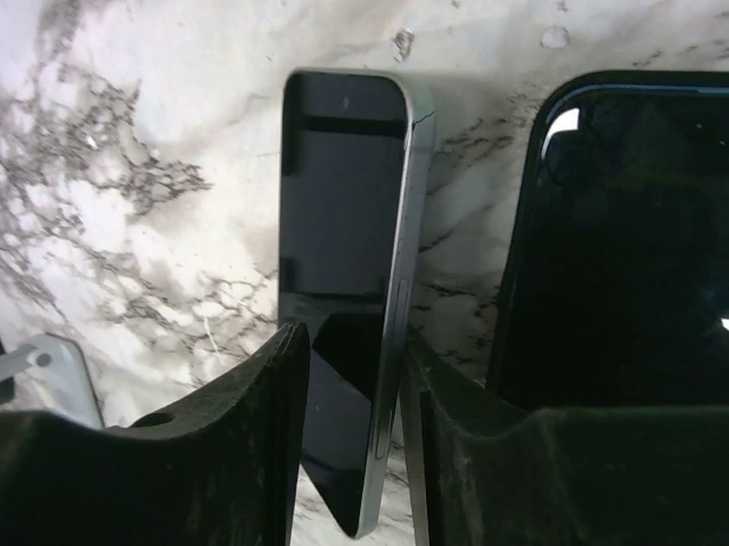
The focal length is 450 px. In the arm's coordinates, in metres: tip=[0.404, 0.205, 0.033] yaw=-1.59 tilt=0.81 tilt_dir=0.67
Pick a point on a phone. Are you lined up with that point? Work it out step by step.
Phone: at (358, 135)
Spot straight below the gripper: (350, 334)
Offset right in the image ≈ 0.009 m
Offset up in the image ≈ 0.063 m
Image right, in the arm's axes = (cos(yaw), sin(yaw)) = (cos(-1.59), sin(-1.59)) = (-0.019, -1.000)
Image up, in the arm's axes = (-sin(yaw), cos(yaw)) = (1.000, -0.019)
Move = offset right * image right + offset up * image up = 0.009 * (-0.019, -1.000) + 0.063 * (1.000, -0.019) = (0.063, -0.010) m
New position = tip + move = (0.404, 0.205) + (0.063, -0.010) = (0.467, 0.195) m
Distance to move = sqrt(0.063^2 + (-0.010)^2) = 0.064 m
Lined up (within 0.02 m)? 0.064 >= 0.02, so no
